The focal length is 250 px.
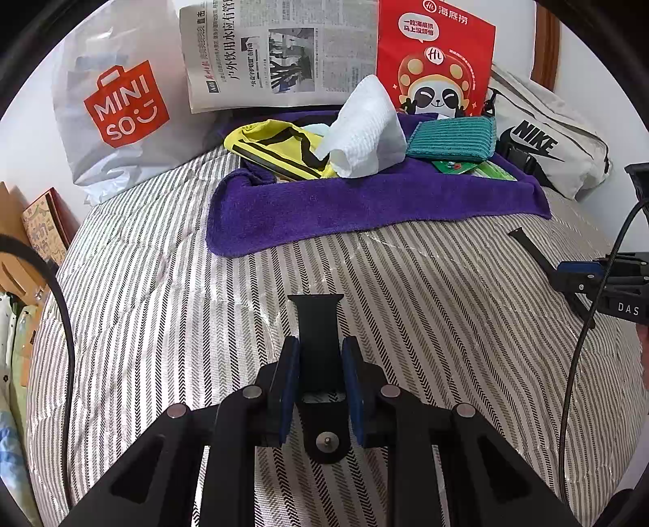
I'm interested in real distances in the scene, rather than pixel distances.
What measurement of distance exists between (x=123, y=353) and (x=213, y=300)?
0.242 ft

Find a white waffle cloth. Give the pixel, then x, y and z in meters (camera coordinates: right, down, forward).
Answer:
[365,129], at (0.030, -0.103, 0.145)

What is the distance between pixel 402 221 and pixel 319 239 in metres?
0.069

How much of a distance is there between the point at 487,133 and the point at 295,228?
0.253 metres

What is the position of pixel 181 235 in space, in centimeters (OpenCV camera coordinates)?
(-11.6, -3.8, 18.2)

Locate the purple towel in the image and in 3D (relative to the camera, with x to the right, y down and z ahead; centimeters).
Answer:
(365, 202), at (3.1, -5.6, 16.8)

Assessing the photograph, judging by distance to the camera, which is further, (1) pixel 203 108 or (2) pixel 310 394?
(1) pixel 203 108

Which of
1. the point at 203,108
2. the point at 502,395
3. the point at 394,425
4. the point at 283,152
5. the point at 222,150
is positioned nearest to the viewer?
the point at 394,425

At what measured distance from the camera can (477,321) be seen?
0.446 ft

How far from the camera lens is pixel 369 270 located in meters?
0.161

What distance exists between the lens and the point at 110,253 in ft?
0.562

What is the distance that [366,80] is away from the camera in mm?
166

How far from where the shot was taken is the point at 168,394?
106 mm

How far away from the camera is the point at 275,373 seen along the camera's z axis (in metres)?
0.091

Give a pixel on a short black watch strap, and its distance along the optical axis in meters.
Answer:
[319,324], 0.133 meters

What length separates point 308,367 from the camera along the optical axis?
4.64 inches

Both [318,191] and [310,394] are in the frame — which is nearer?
[310,394]

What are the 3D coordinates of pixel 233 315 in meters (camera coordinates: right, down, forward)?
(-0.051, 0.020, 0.138)

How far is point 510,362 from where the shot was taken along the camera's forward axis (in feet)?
0.383

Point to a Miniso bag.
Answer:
[121,109]

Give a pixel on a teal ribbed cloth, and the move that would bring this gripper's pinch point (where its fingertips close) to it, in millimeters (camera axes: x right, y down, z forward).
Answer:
(452, 140), offset (155, -201, 97)

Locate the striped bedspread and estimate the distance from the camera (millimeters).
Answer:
(162, 324), 132 millimeters

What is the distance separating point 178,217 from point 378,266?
179 mm
